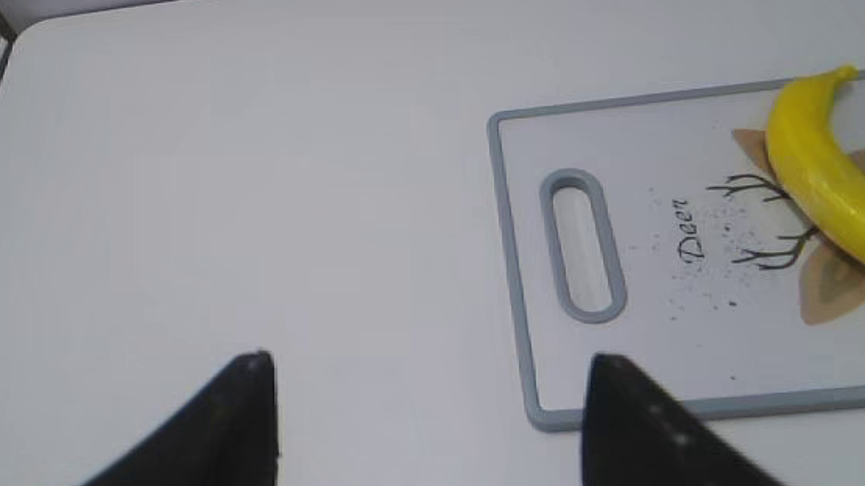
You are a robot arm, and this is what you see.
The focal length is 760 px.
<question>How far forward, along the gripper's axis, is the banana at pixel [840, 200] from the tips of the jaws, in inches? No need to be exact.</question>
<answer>12</answer>
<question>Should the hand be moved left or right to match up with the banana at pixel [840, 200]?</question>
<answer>right</answer>
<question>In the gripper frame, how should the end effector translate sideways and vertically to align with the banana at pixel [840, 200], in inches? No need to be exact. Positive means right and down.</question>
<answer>(9, 3)</answer>
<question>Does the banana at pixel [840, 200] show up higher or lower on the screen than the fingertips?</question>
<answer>higher</answer>
